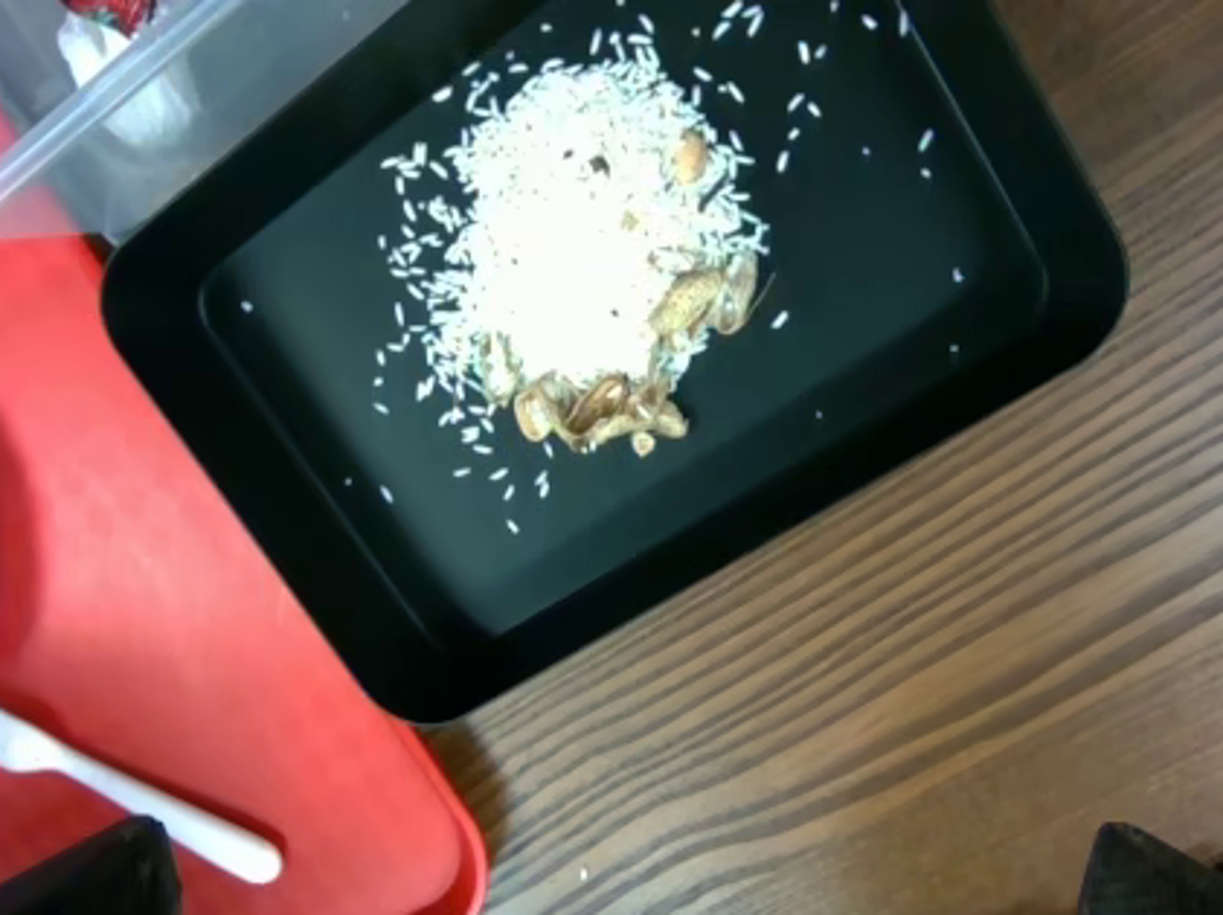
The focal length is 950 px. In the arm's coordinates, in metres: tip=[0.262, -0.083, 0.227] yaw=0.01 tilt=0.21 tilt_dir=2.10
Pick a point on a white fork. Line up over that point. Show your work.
White fork: pixel (13, 745)
Where the gripper would land: (704, 456)
Gap right in the picture ≈ -0.282 m
Gap up in the picture ≈ -0.127 m
Picture right, in the arm's axes = (cos(yaw), sin(yaw)) = (cos(0.01), sin(0.01)) = (1.000, 0.010)
Picture up, in the arm's axes = (-sin(yaw), cos(yaw)) = (-0.010, 1.000)
Move = gap right × picture right + gap up × picture up = -0.282 × (1.000, 0.010) + (-0.127) × (-0.010, 1.000) = (-0.281, -0.130) m
New position = tip + move = (0.262, -0.083) + (-0.281, -0.130) = (-0.019, -0.213) m
Distance to move = √((-0.281)² + (-0.130)²) = 0.310 m
Lined up before moving (within 0.02 m)? 0.310 ≥ 0.02, so no
